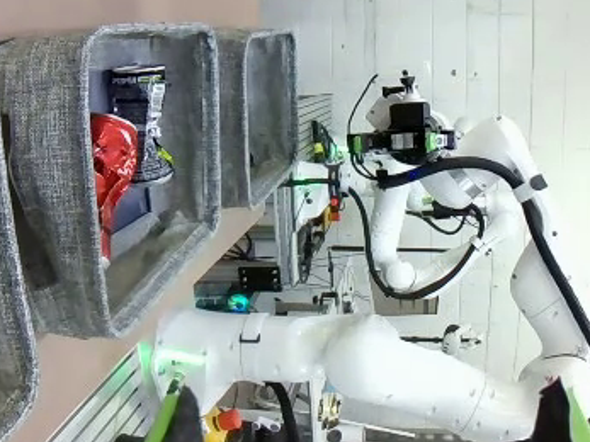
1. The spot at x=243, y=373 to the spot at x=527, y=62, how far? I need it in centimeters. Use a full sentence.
As the crow flies, the spot at x=243, y=373 to the spot at x=527, y=62 is 271.2 cm.
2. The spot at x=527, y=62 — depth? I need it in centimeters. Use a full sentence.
From where the picture was taken, the spot at x=527, y=62 is about 306.7 cm away.
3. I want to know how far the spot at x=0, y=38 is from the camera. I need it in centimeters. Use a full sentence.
Relative to the camera, the spot at x=0, y=38 sits at a depth of 40.1 cm.
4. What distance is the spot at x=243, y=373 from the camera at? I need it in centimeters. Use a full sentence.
Looking through the camera, the spot at x=243, y=373 is about 97.1 cm away.
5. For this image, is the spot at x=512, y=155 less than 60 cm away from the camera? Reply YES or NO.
NO.
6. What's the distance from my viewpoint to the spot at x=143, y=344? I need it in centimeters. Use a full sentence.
The spot at x=143, y=344 has a depth from the camera of 94.8 cm.
